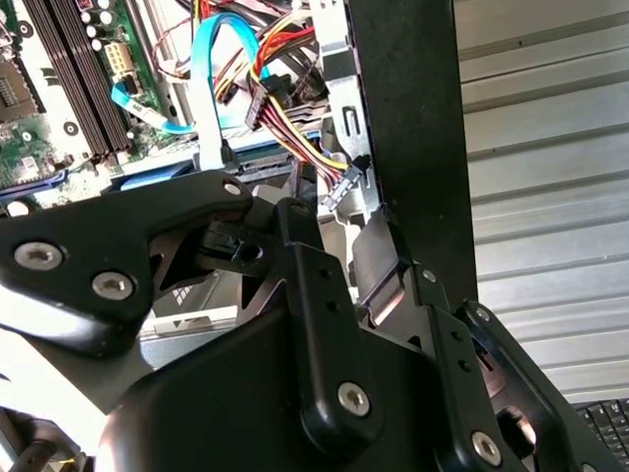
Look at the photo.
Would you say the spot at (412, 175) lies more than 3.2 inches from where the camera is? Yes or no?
Yes
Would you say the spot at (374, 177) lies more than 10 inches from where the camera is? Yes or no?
No
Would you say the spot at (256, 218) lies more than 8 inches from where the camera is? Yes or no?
No
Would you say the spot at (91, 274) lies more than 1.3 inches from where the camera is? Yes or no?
Yes
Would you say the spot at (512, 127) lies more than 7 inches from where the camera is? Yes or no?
Yes
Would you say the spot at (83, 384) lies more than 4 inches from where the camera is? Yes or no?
No
